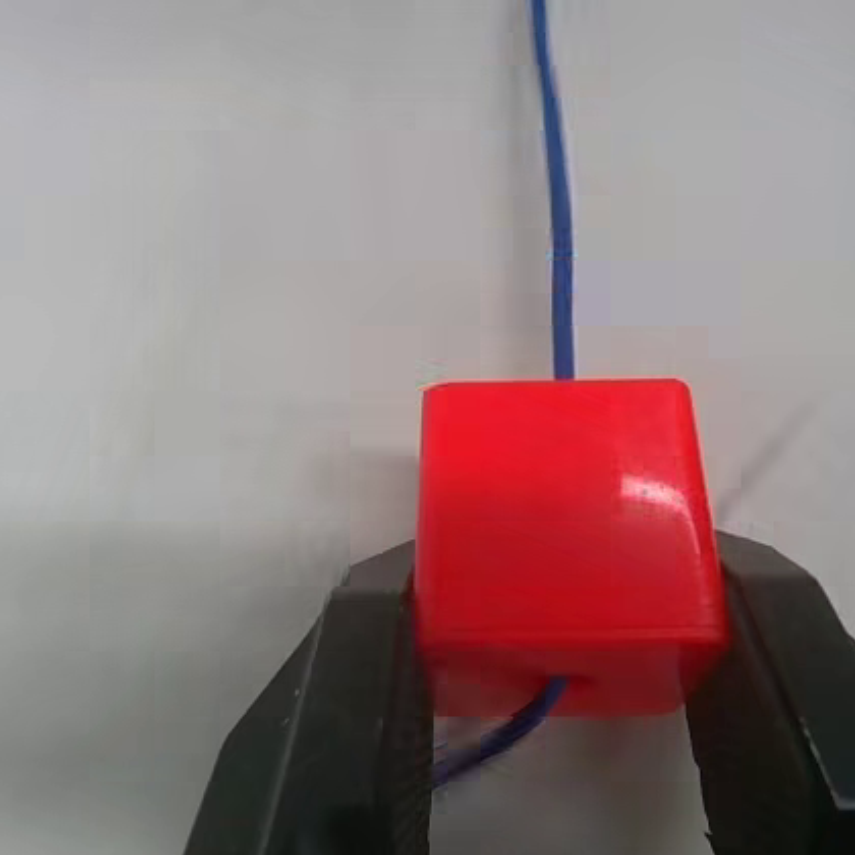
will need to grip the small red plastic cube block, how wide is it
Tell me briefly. The small red plastic cube block: about 2.9 centimeters.
